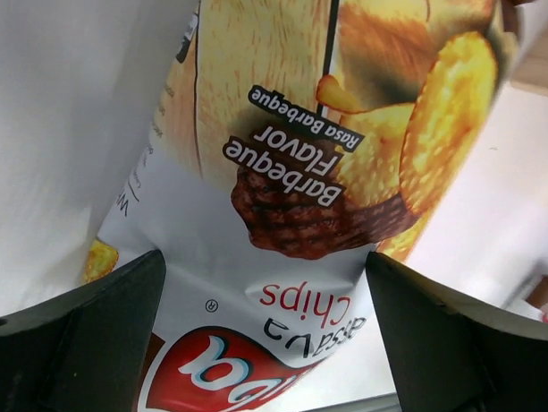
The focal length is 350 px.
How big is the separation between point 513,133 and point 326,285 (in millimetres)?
298

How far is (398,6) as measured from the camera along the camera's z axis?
0.100 m

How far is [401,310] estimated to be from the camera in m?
0.107

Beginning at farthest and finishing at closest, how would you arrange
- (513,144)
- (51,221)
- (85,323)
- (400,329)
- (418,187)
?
(513,144) > (51,221) > (418,187) > (400,329) > (85,323)

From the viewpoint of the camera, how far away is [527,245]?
521 mm

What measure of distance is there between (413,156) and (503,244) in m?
0.433

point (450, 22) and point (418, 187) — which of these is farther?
point (418, 187)

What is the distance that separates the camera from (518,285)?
1.978ft

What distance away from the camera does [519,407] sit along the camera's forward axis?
0.201 ft

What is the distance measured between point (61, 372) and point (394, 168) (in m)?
0.112

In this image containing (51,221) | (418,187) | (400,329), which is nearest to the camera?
(400,329)

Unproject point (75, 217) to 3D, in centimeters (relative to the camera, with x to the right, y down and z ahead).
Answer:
(-9.1, 0.5, 15.8)

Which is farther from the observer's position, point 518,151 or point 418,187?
point 518,151

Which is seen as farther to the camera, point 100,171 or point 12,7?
point 100,171

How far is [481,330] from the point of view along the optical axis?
6.8 cm

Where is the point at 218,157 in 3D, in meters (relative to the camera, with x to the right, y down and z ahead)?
(-0.018, -0.016, 0.113)

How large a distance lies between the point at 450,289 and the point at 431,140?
0.055 meters

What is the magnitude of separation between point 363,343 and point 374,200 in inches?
12.39

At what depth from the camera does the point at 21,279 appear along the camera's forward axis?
0.159 m

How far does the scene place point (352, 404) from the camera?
475mm

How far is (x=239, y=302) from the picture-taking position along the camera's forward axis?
13.4cm

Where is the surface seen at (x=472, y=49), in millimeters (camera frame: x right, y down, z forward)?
(66, -52, 116)

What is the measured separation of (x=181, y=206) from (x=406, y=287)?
0.078 m
